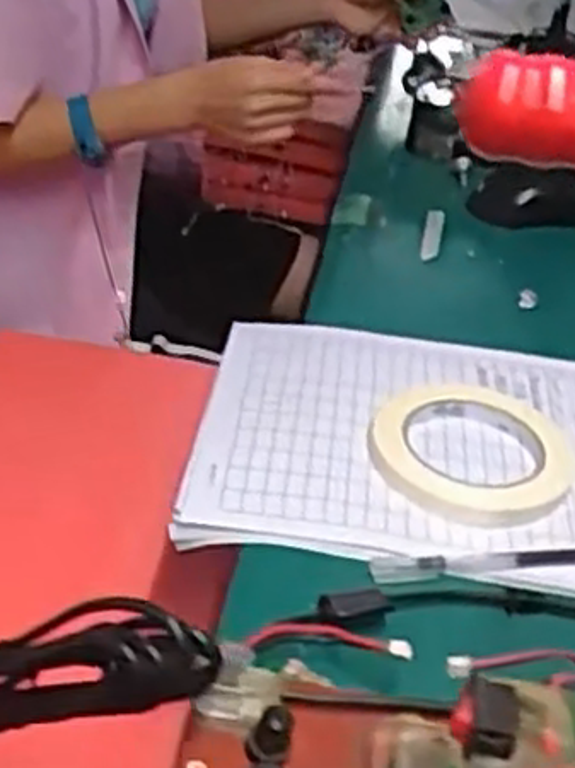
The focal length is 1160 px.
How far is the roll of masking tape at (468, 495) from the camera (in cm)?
65.9
